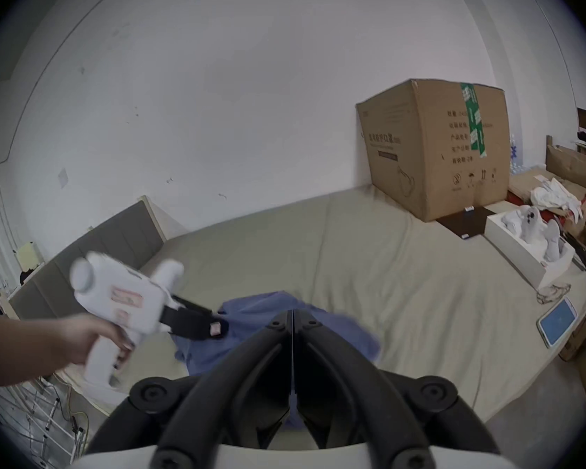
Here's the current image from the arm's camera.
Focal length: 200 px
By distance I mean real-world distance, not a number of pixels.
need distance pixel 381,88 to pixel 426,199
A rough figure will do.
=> Roughly 0.79 metres.
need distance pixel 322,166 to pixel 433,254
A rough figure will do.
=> Roughly 0.82 metres.
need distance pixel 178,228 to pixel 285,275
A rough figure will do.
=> Roughly 1.08 metres.
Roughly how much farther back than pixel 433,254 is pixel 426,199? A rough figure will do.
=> Roughly 0.12 metres.
